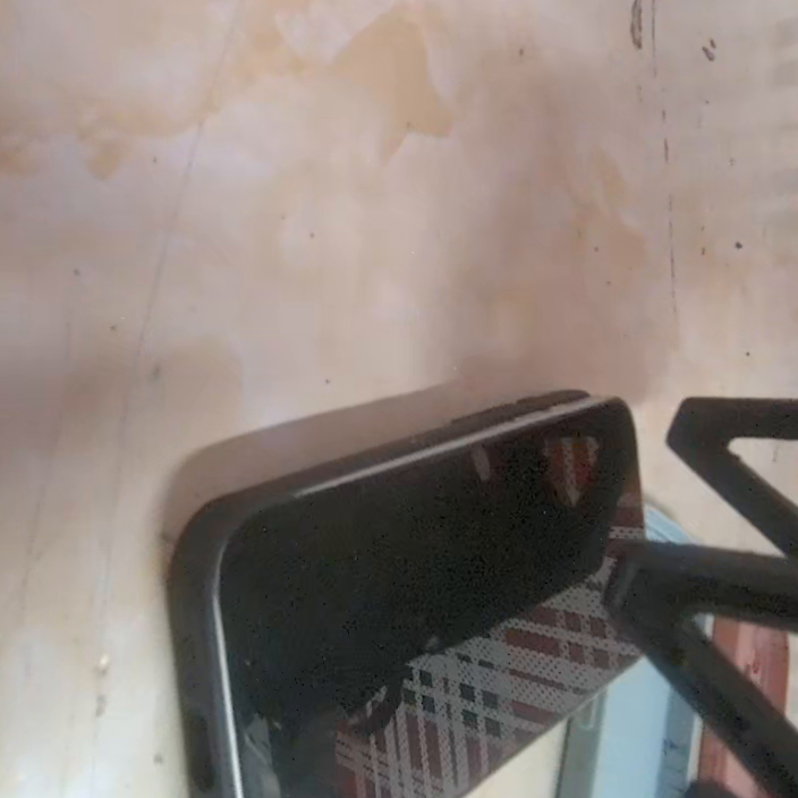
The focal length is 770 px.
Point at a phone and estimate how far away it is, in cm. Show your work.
Pixel: (383, 588)
Opposite edges: (353, 456), (463, 793)
Size in pixels = √((463 - 353)² + (793 - 456)²) = 354 px
Physical size ≈ 7.5 cm
Distance from the camera = focal length × physical size / size in pixels = 770 × 7.5 / 354 = 16.3 cm
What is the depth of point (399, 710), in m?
0.153
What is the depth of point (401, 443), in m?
0.168
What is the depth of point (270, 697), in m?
0.130
